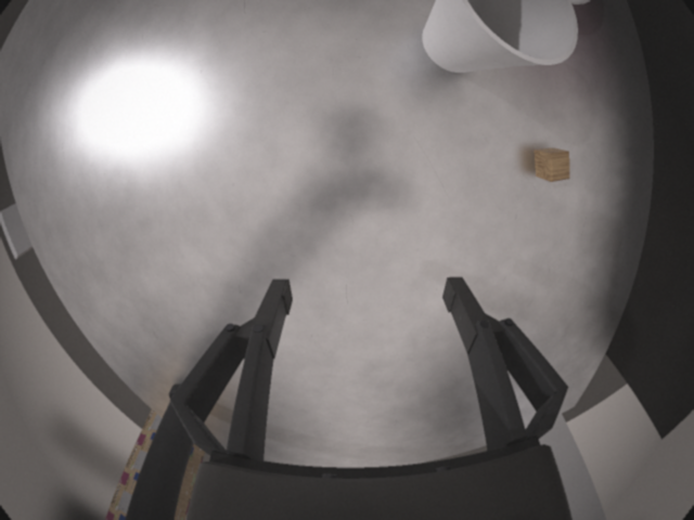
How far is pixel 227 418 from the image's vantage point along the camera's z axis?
17.11 inches

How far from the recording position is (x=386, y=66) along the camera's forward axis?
0.582 ft

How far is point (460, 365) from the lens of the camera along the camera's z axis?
342 millimetres

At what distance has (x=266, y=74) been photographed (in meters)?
0.179

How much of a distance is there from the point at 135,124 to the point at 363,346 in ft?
1.228

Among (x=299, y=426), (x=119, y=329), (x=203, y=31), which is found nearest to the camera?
(x=203, y=31)

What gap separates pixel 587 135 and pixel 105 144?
0.552 meters

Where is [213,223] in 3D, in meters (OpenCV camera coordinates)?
(-0.136, -0.037, 0.244)

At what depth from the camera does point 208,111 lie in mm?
192

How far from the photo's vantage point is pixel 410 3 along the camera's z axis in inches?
5.75

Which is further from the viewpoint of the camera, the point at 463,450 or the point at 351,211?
the point at 463,450

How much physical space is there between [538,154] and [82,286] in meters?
0.665

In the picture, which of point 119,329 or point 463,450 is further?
point 463,450

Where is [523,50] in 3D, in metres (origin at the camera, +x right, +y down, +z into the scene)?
(0.122, -0.145, 0.112)

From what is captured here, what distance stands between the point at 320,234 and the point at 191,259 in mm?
153

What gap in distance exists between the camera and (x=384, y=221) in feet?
0.797

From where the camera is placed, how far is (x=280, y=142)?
0.209 m
